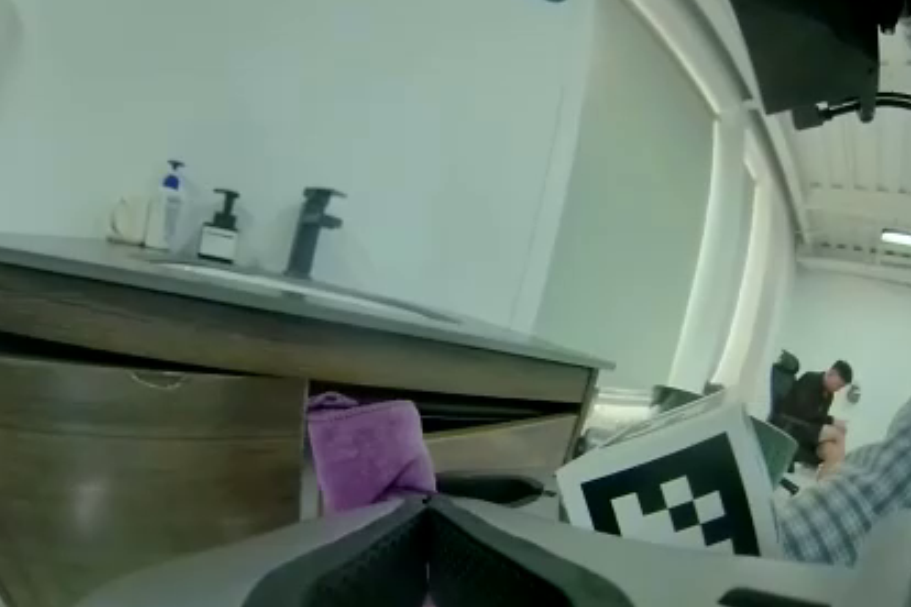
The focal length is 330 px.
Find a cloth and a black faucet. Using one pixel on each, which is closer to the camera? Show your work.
Cloth: pixel (368, 451), depth ≈ 19.8 cm
Black faucet: pixel (313, 221), depth ≈ 62.6 cm
Comparison: 19.8 < 62.6
Answer: cloth
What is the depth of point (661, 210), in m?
1.33
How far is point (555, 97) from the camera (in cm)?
88.8
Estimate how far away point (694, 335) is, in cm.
171.0
